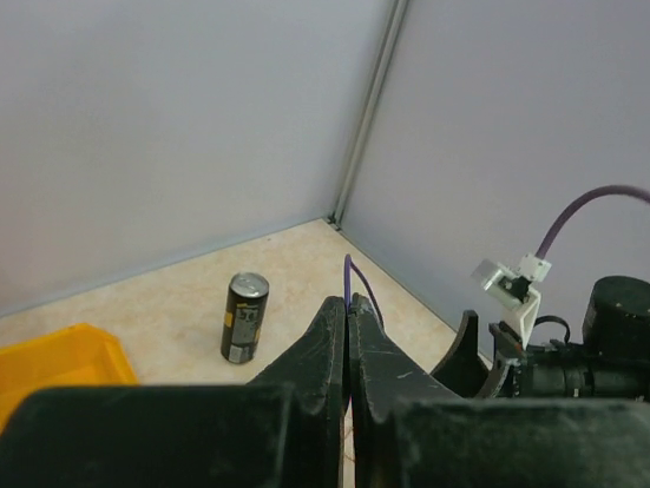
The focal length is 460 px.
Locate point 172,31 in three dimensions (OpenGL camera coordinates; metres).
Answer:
(-0.206, 0.289, -0.633)

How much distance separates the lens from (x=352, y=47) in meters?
0.865

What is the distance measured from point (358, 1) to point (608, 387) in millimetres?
726

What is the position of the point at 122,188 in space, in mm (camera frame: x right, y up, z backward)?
(-313, 87, -725)

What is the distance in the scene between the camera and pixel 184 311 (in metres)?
0.786

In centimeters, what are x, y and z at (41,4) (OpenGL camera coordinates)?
(-31.4, 26.7, -52.4)

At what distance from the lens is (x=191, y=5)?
629 mm

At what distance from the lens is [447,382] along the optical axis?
0.448 m

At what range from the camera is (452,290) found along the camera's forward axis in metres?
0.959

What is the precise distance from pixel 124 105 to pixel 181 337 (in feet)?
1.172

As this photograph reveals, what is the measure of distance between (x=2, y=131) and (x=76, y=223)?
17.2cm

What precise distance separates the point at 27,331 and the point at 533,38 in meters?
0.892

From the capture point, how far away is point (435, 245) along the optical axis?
3.154ft

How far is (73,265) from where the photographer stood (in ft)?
2.451

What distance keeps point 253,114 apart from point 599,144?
0.563 metres

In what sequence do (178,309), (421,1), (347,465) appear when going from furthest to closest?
(421,1) → (178,309) → (347,465)

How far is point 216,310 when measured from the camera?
801 mm

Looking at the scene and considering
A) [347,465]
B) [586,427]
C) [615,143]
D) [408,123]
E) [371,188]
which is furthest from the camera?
[371,188]

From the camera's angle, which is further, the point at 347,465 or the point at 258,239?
the point at 258,239

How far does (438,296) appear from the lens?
0.987 m

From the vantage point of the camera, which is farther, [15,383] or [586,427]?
[15,383]

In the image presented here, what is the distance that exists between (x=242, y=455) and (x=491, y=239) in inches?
35.00

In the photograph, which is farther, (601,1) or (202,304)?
(202,304)
